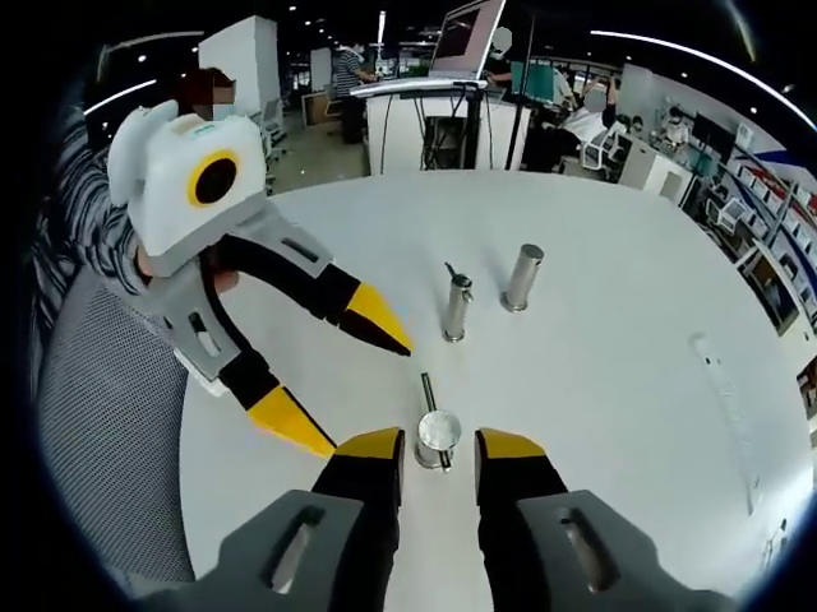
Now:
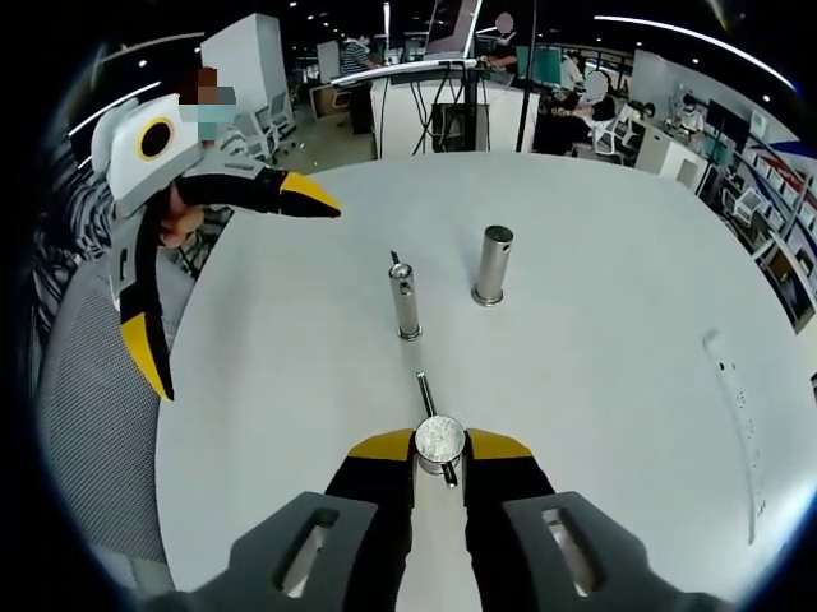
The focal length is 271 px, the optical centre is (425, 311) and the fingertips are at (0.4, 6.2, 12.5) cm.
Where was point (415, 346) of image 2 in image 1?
[457, 348]
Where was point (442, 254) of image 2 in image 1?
[468, 264]
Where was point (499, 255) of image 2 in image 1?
[532, 269]
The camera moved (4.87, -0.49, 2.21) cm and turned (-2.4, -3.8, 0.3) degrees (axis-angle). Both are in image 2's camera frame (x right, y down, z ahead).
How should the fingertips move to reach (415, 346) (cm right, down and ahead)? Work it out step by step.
In image 1: (457, 348)
Lens distortion: small
Without the rotation = (457, 348) rotated by (2.4, 3.8, -0.3) degrees = (475, 337)
Parallax in x = 475 - 415 = 60 px
Pixels from centre = 475 - 425 = 50 px
Depth = (focal length * move right - pixels from centre * move ahead) / parallax = (271 * 4.87 - 50 * 2.21) / 60 = (1319.77 - 110.5) / 60 = 1209.27 / 60 = 20.2 cm
Right of the camera = (x - centre x) * depth / focal length = (415 - 425) * 20.2 / 271 = -0.7 cm
Down from the camera = (y - centre y) * depth / focal length = (346 - 311) * 20.2 / 271 = 2.6 cm
Offset = (right, down, depth) - fingertips = (-0.7, 2.6, 20.2) - (0.4, 6.2, 12.5) = (-1.1, -3.6, 7.7) cm
Would closing now pinch that exact spot? no
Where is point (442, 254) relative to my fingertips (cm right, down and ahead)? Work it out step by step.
In image 1: (468, 264)
Lens distortion: small
Without the rotation = (468, 264) rotated by (2.4, 3.8, -0.3) degrees = (487, 251)
Parallax in x = 487 - 442 = 45 px
Pixels from centre = 487 - 425 = 62 px
Depth = (focal length * move right - pixels from centre * move ahead) / parallax = (271 * 4.87 - 62 * 2.21) / 45 = (1319.77 - 137.02) / 45 = 1182.75 / 45 = 26.3 cm
Right of the camera ≈ 1.7 cm
Down from the camera ≈ -5.7 cm
Offset = (right, down, depth) - fingertips = (1.7, -5.7, 26.3) - (0.4, 6.2, 12.5) = (1.3, -11.9, 13.8) cm
Would closing now pinch that exact spot? no
